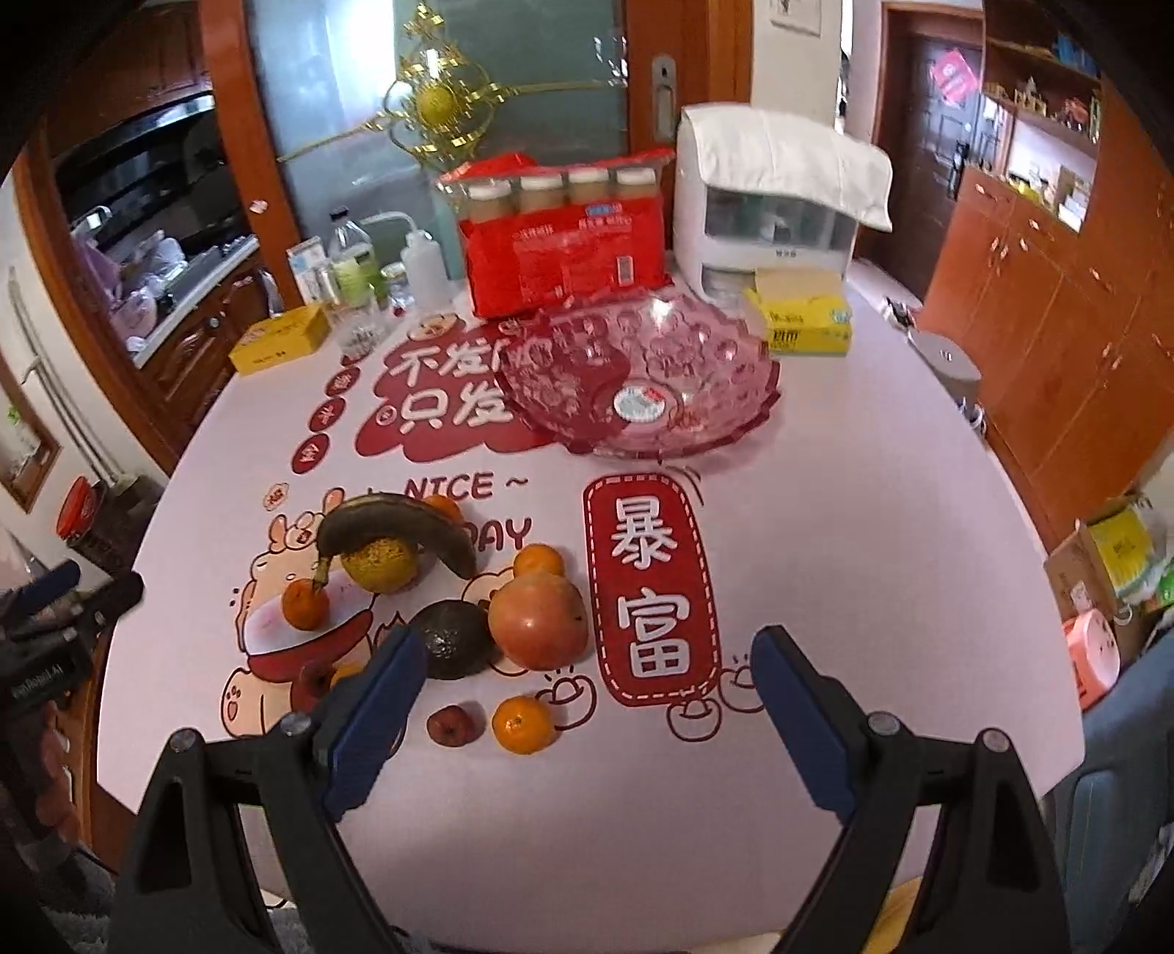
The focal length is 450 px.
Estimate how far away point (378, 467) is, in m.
0.429
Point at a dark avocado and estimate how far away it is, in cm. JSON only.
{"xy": [448, 638], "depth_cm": 27.6}
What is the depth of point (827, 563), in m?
0.340
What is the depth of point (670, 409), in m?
0.450
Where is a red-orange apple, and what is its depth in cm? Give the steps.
Pixel: (538, 619)
Endpoints: (530, 573), (545, 670)
Size in pixels = sqrt((545 - 530)^2 + (670 - 573)^2) = 98 px
Actual size: about 6.4 cm
Distance = focal length * actual size / size in pixels = 450 * 6.4 / 98 = 29.4 cm
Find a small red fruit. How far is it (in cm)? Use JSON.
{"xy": [453, 724], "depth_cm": 26.0}
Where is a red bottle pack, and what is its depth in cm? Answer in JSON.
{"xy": [566, 235], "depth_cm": 50.3}
